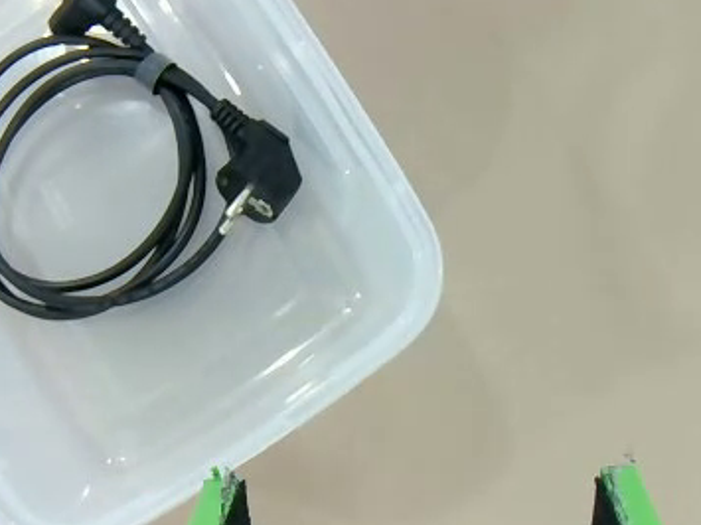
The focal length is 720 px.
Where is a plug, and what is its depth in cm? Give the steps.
Location: (259, 180)
Edge pixels: (255, 119), (261, 222)
Span in pixels = sqrt((261 - 255)^2 + (222 - 119)^2) = 103 px
Physical span ≈ 5.1 cm
Distance = focal length * physical span / span in pixels = 720 * 5.1 / 103 = 35.7 cm
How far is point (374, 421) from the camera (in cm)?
37.5
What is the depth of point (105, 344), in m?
0.350
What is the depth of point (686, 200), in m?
0.414
